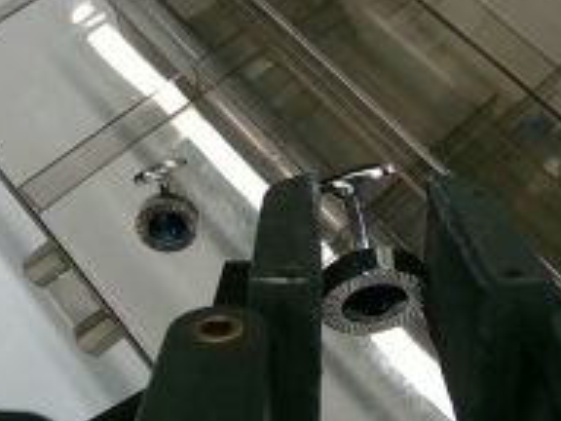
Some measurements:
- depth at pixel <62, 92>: 297 millimetres
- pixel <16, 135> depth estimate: 287 millimetres
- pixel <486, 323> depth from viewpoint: 73 millimetres
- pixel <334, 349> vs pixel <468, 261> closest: Pixel <468, 261>
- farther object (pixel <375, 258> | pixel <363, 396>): Pixel <363, 396>
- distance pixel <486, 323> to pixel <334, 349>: 182 millimetres
